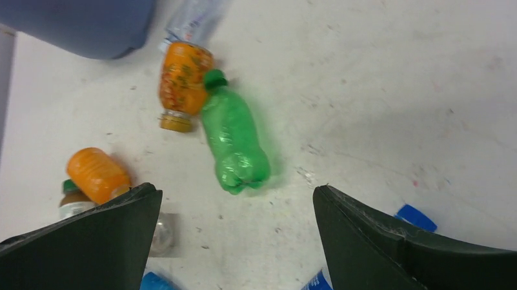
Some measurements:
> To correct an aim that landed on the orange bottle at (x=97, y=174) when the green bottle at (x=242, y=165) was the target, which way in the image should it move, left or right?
right
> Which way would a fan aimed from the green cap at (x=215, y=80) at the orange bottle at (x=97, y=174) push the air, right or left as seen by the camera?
left
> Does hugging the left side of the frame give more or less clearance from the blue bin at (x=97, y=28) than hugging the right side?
less
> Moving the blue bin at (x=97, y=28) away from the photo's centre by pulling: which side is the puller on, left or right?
left
